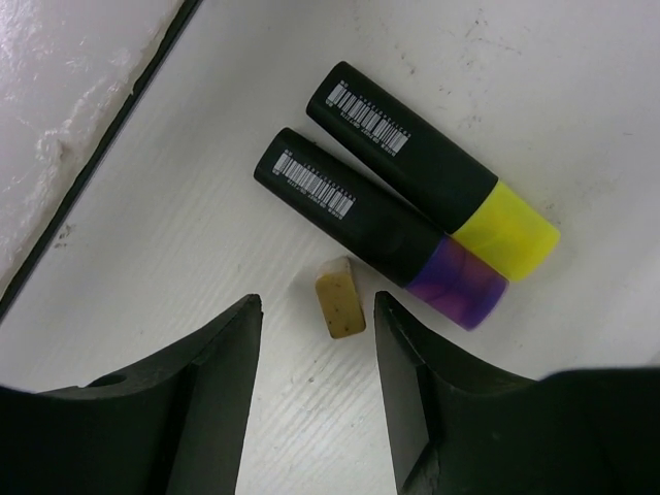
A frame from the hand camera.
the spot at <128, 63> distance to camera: 6.2 inches
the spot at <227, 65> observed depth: 6.2 inches
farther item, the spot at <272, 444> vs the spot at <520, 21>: The spot at <272, 444>
